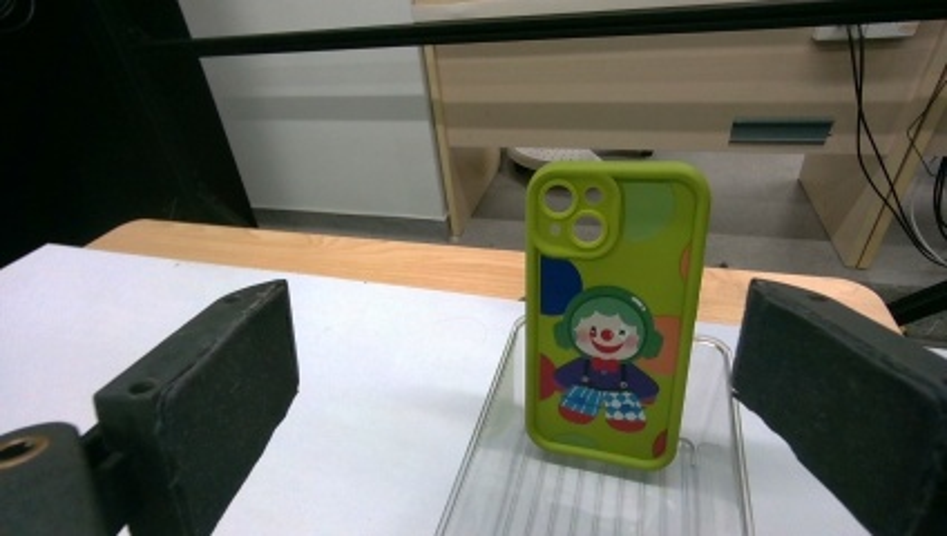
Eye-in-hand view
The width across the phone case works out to 7.4 cm.
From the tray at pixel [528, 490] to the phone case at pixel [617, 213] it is 14.8 cm.
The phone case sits 20.3 cm from the camera.
